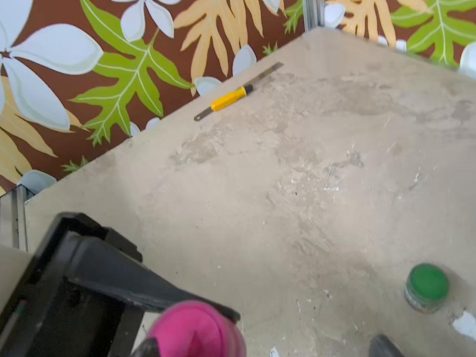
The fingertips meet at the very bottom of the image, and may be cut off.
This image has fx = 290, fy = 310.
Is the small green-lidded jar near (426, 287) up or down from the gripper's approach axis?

Down

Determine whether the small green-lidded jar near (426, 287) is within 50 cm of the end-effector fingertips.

Yes

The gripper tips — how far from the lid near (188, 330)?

roughly 30 mm

